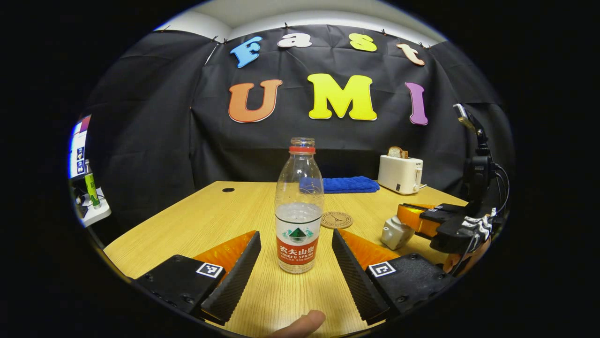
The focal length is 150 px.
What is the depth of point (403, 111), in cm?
56.8
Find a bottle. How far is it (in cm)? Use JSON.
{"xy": [298, 193], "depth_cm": 15.8}
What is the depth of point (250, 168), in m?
0.713
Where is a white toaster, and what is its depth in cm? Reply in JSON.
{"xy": [401, 170], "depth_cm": 48.7}
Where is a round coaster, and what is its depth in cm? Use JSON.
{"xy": [336, 219], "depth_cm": 34.0}
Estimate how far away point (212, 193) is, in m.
0.504
